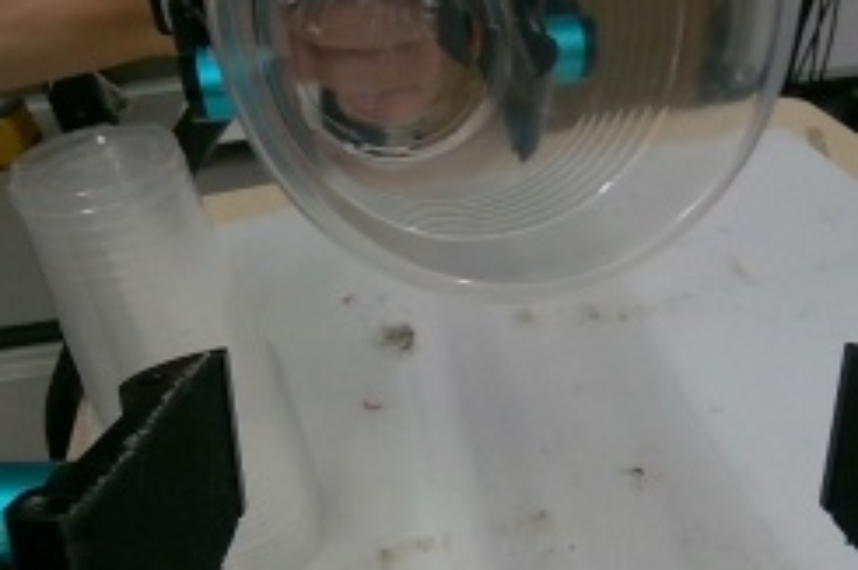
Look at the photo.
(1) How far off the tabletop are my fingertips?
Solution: 19.2cm
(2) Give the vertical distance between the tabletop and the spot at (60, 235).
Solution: 16.8cm
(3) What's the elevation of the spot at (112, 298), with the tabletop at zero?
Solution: 14.6cm
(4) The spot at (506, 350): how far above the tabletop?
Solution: 0.0cm
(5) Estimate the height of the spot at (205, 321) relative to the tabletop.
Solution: 12.9cm
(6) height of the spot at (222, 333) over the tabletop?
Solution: 12.1cm
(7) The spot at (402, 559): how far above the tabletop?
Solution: 0.0cm
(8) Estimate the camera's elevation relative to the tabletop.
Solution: 27.0cm
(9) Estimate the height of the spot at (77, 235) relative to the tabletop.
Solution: 16.7cm
